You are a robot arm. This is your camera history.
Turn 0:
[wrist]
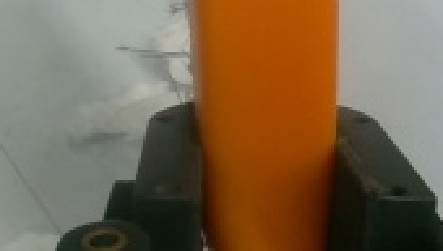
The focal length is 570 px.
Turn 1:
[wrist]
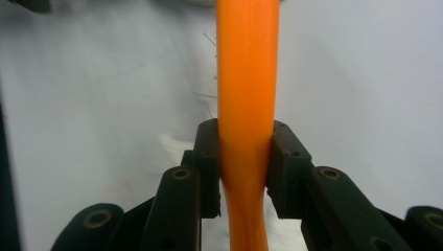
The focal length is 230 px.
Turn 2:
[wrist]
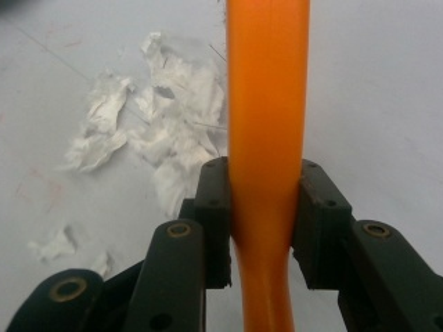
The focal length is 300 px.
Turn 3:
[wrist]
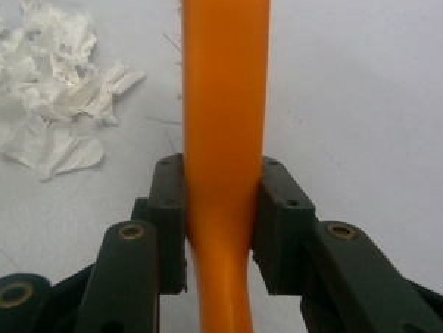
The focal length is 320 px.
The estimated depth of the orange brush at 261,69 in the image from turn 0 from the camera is eight centimetres.
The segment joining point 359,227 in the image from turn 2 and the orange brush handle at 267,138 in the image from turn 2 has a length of three centimetres.
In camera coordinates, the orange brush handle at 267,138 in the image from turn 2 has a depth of eight centimetres.
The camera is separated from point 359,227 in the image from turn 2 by seven centimetres.
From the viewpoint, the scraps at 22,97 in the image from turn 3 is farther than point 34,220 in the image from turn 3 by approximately four centimetres.
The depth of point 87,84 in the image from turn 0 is twenty-five centimetres.
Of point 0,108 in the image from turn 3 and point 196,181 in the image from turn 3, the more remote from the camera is point 0,108 in the image from turn 3.
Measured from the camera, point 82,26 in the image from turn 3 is twenty-four centimetres away.
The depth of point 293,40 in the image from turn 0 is eight centimetres.
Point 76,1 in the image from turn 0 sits twenty-seven centimetres from the camera.
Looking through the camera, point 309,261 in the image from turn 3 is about eight centimetres away.
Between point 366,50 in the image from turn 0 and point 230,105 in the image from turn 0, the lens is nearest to point 230,105 in the image from turn 0.
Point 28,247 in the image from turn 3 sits sixteen centimetres from the camera.
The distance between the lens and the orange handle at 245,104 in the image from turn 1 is eight centimetres.
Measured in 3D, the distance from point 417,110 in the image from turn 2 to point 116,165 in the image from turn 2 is twenty-two centimetres.
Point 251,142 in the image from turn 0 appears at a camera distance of nine centimetres.
